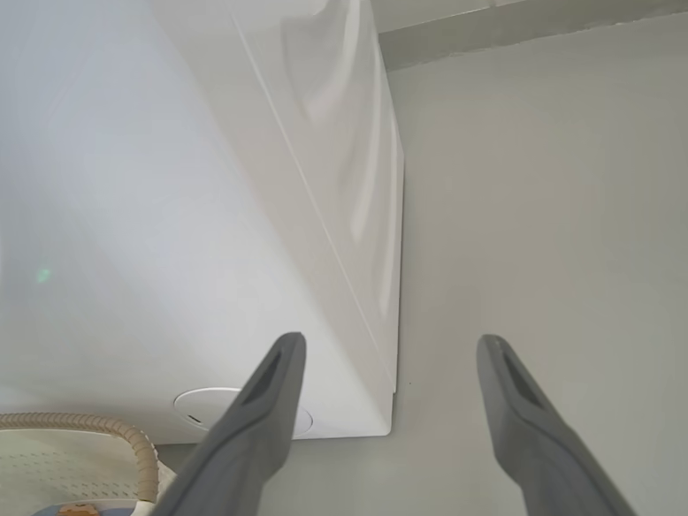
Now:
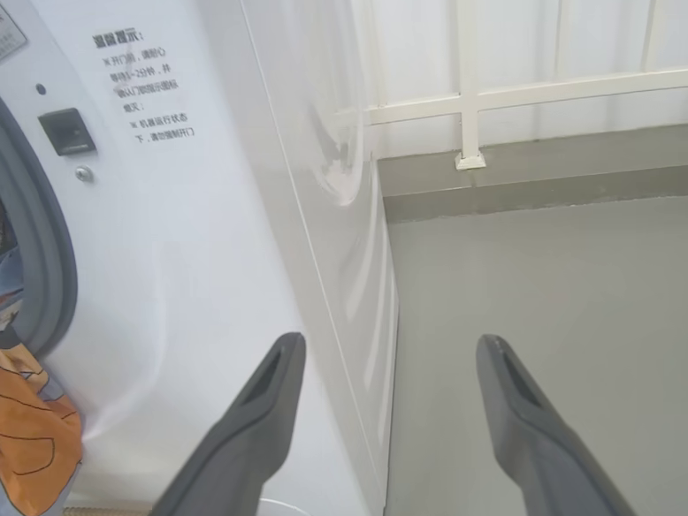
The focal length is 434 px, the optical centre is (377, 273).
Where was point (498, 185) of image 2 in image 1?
[524, 2]
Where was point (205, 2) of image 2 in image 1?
out of view
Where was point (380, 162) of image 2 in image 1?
out of view
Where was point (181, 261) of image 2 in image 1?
out of view
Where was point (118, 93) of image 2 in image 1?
out of view
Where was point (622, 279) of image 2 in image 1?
out of view
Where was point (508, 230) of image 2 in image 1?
[538, 60]
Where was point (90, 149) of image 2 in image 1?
out of view
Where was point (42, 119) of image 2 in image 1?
out of view
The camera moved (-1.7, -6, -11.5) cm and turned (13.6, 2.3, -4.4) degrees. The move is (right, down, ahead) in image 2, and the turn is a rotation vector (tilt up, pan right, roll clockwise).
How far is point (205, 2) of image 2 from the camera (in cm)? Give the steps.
In image 1: out of view, so can't triangulate
Depth ≈ 16.2 cm
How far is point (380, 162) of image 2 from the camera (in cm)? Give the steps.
In image 1: out of view, so can't triangulate
Depth ≈ 102.6 cm
